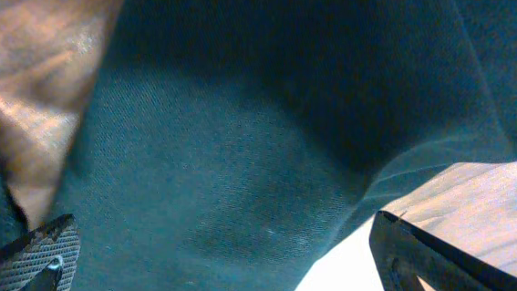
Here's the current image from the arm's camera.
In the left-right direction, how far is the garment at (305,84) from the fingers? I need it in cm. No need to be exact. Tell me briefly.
From here, 3 centimeters right.

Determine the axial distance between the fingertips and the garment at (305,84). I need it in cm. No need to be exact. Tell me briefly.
4 centimeters in the pointing direction.

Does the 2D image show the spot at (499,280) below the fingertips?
Yes.

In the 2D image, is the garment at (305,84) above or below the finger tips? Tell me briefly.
In the 2D image, the garment at (305,84) is above the finger tips.

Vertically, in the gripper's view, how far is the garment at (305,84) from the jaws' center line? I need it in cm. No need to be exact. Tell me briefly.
Nudge it 4 centimeters up.

